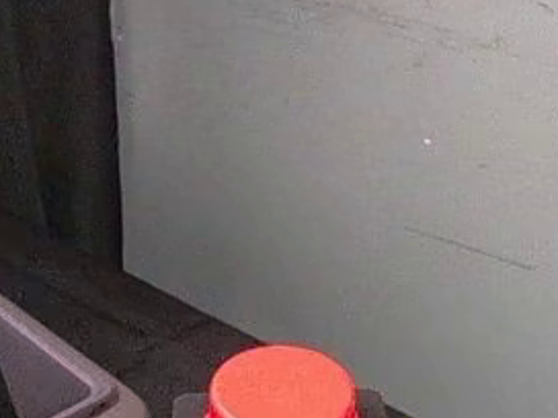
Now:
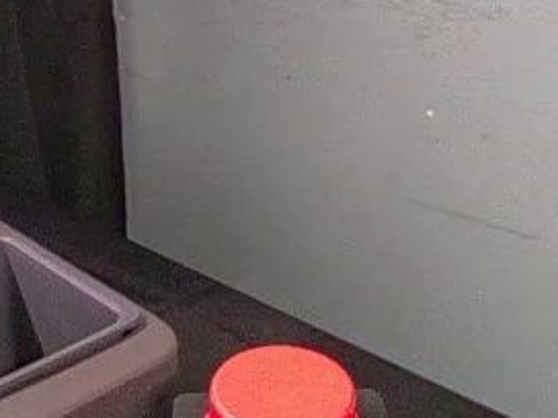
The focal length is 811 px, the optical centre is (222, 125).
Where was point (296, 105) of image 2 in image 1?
[293, 129]
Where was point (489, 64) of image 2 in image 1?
[487, 93]
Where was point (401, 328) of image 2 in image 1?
[397, 356]
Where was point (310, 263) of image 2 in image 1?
[307, 288]
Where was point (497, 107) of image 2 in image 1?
[495, 136]
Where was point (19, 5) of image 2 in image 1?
[17, 24]
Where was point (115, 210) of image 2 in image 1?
[112, 230]
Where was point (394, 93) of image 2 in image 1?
[392, 119]
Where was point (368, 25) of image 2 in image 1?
[366, 51]
